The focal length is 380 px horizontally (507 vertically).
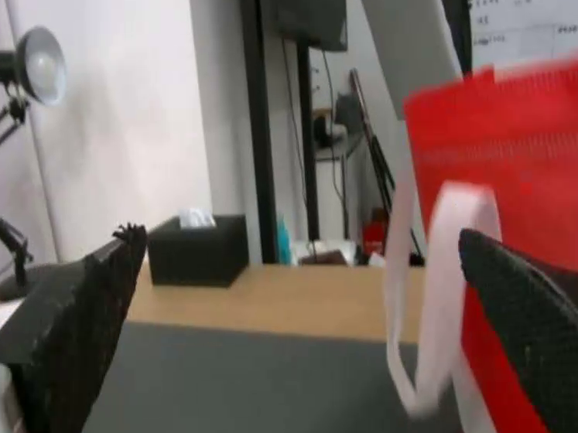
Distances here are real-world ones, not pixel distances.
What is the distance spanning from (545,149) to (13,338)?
0.646 ft

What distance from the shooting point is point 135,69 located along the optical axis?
3.034 ft

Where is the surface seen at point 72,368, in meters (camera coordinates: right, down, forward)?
(-0.048, 0.025, 0.081)

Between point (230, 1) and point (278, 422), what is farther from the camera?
point (230, 1)

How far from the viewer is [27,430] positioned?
0.230 feet

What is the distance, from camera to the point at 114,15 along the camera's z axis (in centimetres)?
91.3

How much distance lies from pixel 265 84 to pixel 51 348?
3.198 ft

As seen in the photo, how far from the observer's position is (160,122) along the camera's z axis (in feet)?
3.059

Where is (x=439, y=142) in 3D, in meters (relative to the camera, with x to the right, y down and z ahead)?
(0.082, -0.030, 0.211)

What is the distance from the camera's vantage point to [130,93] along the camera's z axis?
3.085ft

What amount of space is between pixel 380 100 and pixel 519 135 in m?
2.946

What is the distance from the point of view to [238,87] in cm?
107.1

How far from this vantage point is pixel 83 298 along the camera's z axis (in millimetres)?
86

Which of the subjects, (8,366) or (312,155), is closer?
(8,366)

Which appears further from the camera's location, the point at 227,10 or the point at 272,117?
the point at 272,117

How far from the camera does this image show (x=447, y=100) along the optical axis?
20.2cm

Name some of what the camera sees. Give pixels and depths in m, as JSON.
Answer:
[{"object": "black tissue box", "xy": [199, 250], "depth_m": 0.815}, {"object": "takeout bag", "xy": [559, 192], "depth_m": 0.167}, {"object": "white strap", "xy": [436, 308], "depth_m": 0.220}]

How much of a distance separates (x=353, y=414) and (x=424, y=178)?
0.302 metres
